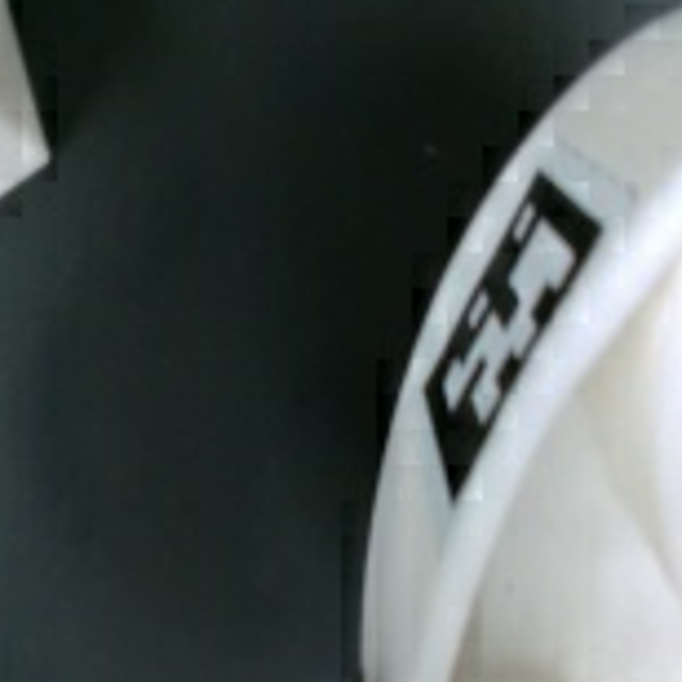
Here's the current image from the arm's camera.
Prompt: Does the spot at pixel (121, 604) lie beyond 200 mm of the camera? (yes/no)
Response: No

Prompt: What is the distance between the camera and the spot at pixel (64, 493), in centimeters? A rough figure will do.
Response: 13 cm

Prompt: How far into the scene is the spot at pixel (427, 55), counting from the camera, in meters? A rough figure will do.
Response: 0.13 m

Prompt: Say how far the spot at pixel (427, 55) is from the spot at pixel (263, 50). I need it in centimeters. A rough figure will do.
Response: 3 cm

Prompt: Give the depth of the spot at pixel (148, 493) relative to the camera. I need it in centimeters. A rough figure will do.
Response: 13 cm

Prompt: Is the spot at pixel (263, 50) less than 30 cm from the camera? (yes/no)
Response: Yes

